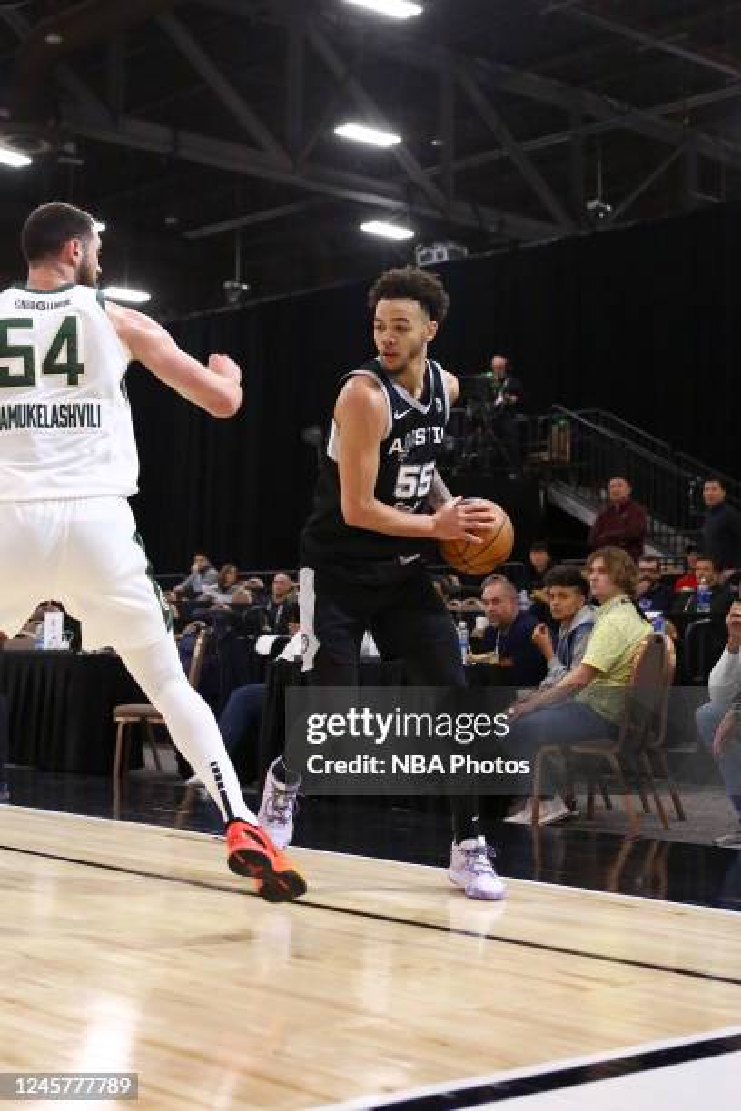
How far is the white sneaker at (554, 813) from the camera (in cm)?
616.4
